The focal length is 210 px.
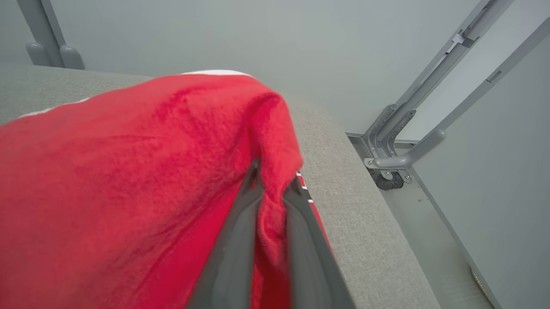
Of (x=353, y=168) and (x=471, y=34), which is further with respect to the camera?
(x=471, y=34)

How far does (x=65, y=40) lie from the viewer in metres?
0.456

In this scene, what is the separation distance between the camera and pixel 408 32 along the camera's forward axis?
1.899 feet

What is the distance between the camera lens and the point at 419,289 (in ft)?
0.610

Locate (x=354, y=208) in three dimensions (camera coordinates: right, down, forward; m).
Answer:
(0.089, 0.063, 0.230)

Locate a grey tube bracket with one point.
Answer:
(404, 161)

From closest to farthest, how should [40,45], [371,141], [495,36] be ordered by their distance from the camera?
[40,45], [495,36], [371,141]

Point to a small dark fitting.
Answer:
[389, 183]

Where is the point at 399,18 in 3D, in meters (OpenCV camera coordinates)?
(0.335, -0.353, 0.545)

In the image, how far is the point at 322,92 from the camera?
702 mm

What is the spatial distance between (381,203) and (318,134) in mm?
119

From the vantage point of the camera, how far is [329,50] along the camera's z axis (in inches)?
23.16

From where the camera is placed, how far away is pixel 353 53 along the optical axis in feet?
1.985

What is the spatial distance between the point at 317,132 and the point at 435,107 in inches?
24.81

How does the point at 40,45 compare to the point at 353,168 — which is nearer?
the point at 353,168

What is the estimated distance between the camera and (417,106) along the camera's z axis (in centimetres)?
72.0

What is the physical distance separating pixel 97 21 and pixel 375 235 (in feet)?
2.147

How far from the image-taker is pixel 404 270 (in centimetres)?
19.5

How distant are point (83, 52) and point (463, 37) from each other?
3.401 feet
